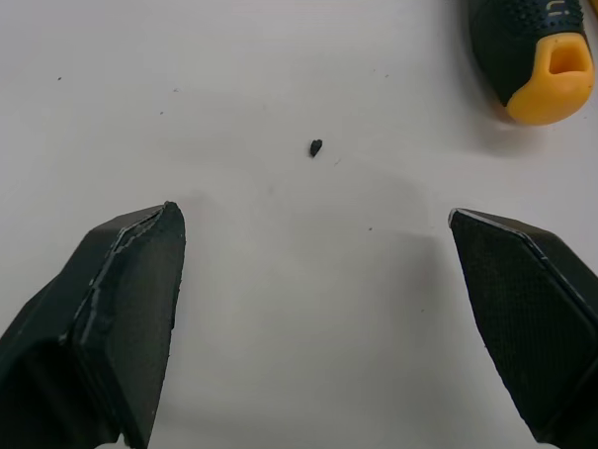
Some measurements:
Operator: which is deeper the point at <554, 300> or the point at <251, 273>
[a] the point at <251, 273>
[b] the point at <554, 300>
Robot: [a]
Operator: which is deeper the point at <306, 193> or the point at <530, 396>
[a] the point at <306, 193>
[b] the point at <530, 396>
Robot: [a]
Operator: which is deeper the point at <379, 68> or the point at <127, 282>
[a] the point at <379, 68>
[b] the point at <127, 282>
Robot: [a]
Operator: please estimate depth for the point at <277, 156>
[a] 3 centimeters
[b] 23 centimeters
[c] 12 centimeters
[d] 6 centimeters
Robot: [c]
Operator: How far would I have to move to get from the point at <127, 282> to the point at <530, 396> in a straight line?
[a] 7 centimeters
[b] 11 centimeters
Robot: [a]
